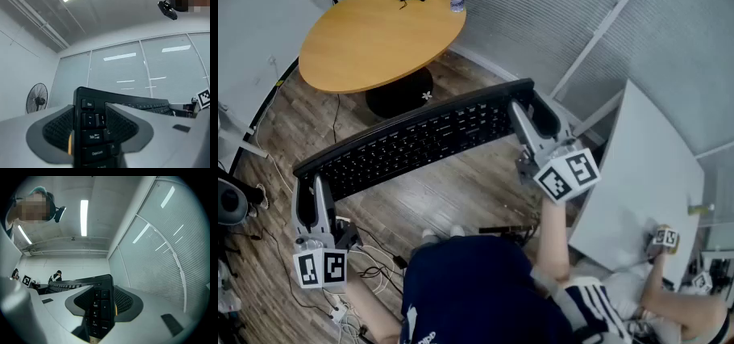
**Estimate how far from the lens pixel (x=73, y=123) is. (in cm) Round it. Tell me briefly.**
In this image, the depth of pixel (x=73, y=123) is roughly 9 centimetres.

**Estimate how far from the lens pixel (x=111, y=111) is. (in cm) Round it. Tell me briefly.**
In this image, the depth of pixel (x=111, y=111) is roughly 9 centimetres.

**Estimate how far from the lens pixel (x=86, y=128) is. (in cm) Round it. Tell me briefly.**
In this image, the depth of pixel (x=86, y=128) is roughly 9 centimetres.

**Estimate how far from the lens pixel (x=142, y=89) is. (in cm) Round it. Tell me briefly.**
In this image, the depth of pixel (x=142, y=89) is roughly 99 centimetres.

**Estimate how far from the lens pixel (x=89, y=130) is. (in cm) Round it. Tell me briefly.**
In this image, the depth of pixel (x=89, y=130) is roughly 9 centimetres.

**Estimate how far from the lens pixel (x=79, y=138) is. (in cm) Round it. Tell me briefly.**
In this image, the depth of pixel (x=79, y=138) is roughly 8 centimetres.

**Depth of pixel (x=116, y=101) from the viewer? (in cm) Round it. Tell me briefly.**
The estimated depth of pixel (x=116, y=101) from the camera is 13 centimetres.

